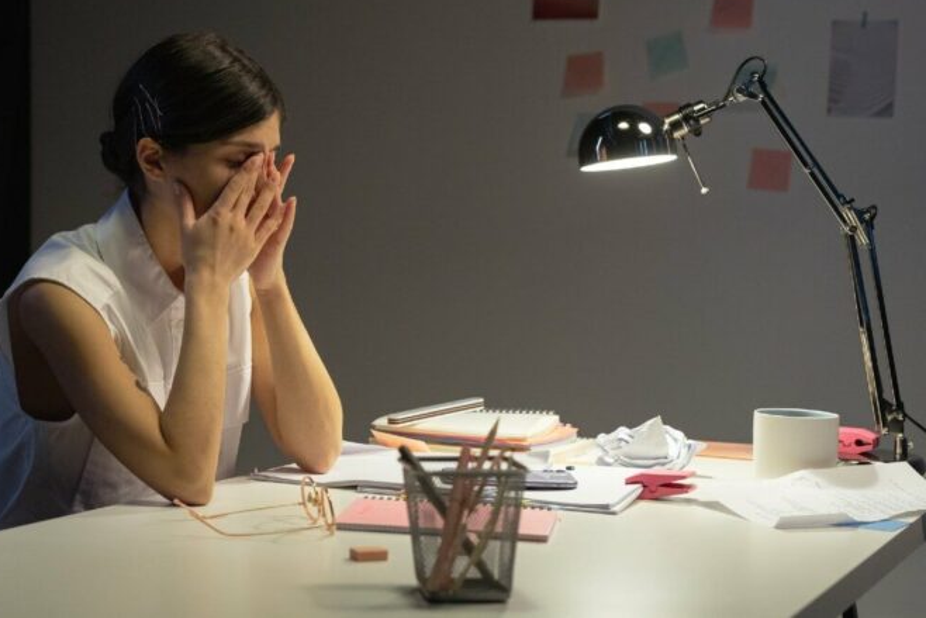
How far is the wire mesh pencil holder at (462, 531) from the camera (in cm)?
250.6
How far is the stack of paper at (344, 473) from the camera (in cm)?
324.4
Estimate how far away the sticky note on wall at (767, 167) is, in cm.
431.2
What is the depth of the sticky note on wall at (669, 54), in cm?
439.4
